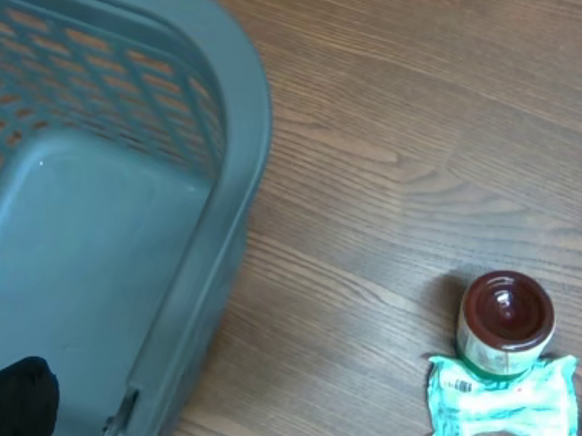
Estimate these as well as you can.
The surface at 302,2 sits 20 inches from the camera.
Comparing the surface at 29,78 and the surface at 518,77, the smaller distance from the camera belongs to the surface at 29,78.
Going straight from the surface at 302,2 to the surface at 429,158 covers 8 inches.
